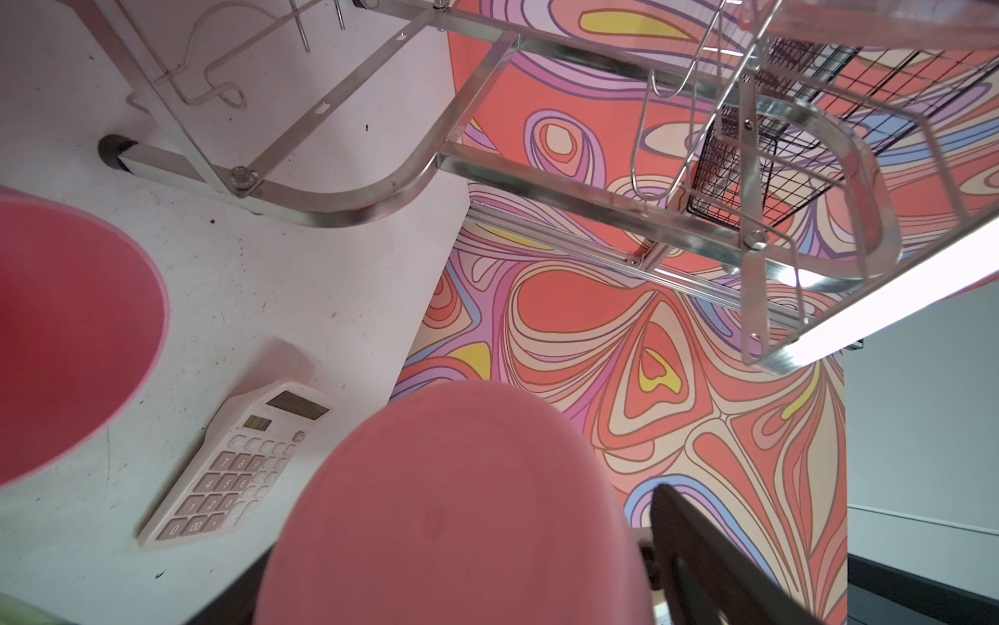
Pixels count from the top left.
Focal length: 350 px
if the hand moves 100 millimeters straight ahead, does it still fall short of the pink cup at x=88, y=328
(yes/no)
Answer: no
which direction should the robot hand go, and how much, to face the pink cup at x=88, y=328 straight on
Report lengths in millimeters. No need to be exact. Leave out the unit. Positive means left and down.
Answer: (+152, -23)
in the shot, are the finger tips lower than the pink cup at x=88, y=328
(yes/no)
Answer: yes
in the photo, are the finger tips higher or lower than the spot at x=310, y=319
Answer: lower
